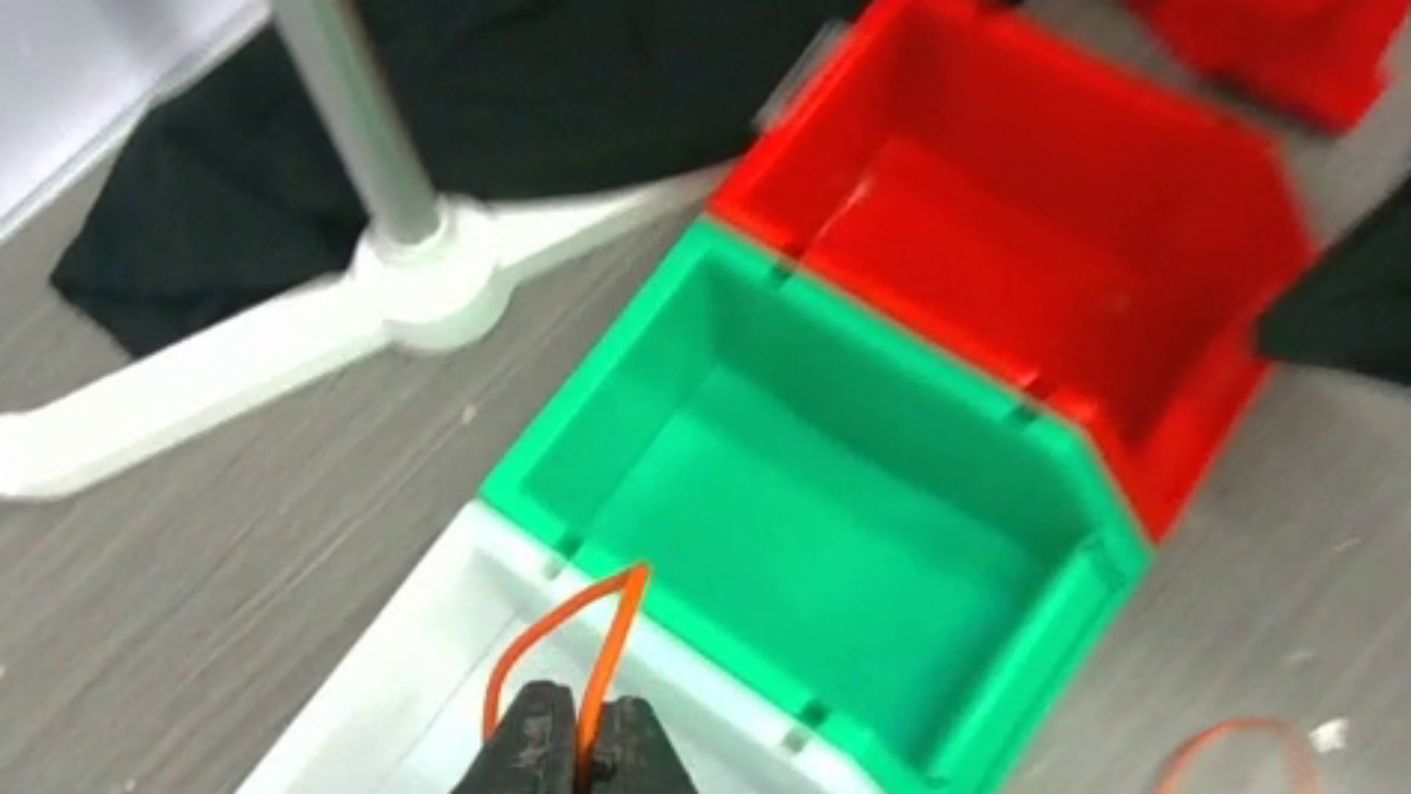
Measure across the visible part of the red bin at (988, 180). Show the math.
Physical size ≈ 17.8 cm
Edge pixels: (828, 60), (1260, 375)
Size in pixels = √((1260 - 828)² + (375 - 60)²) = 535 px
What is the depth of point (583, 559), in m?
0.389
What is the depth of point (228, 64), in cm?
53.7
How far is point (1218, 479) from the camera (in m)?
0.453
